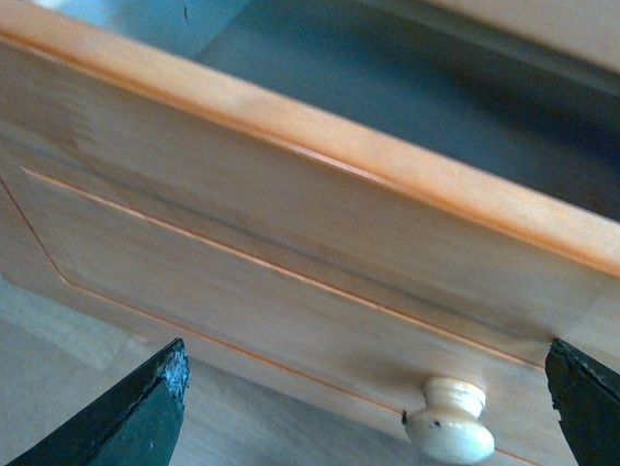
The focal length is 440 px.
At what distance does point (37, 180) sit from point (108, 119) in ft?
0.178

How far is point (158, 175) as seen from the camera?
3.93 inches

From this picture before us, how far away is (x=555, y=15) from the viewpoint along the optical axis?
0.107 meters

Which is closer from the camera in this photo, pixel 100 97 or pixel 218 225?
pixel 100 97

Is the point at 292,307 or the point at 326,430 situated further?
the point at 326,430

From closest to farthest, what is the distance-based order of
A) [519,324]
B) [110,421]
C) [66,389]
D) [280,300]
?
[110,421] < [519,324] < [280,300] < [66,389]

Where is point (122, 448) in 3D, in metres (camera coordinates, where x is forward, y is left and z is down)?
(0.073, 0.032, 0.036)

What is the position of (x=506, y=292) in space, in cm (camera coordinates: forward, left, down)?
(8.6, -3.9, 1.2)

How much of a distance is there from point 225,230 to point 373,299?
0.130ft

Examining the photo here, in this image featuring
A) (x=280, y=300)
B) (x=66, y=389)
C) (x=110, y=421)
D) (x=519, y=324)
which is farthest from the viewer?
(x=66, y=389)

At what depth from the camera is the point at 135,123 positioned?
0.087m

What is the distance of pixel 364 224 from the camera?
0.271 ft

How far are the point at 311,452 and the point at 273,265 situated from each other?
0.378 meters

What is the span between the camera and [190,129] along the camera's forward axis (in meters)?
0.081

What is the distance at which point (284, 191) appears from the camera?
8.5cm

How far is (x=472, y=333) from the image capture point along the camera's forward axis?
0.328ft

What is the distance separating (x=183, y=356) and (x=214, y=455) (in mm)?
374

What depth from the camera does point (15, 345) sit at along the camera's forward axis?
0.453 m

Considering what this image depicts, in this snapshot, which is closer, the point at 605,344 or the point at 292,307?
the point at 605,344

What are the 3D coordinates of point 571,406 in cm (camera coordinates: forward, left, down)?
(8.5, -5.3, 3.5)

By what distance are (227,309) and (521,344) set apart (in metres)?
0.088

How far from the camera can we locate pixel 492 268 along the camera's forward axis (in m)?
0.081

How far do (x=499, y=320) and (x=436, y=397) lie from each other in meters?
0.033
